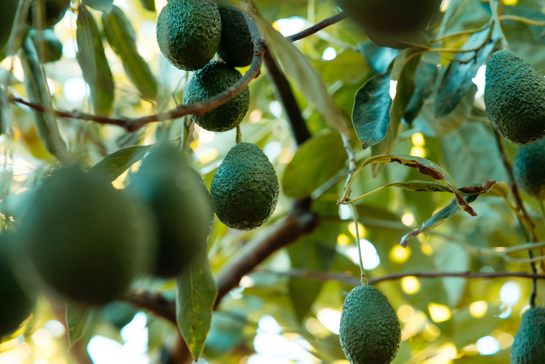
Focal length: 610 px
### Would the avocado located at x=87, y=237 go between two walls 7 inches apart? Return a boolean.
true

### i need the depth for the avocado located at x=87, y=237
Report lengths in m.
approximately 0.342 meters

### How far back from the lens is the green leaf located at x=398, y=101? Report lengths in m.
approximately 0.649 meters

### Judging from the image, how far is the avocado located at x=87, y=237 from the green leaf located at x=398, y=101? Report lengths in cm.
approximately 40.5 centimeters

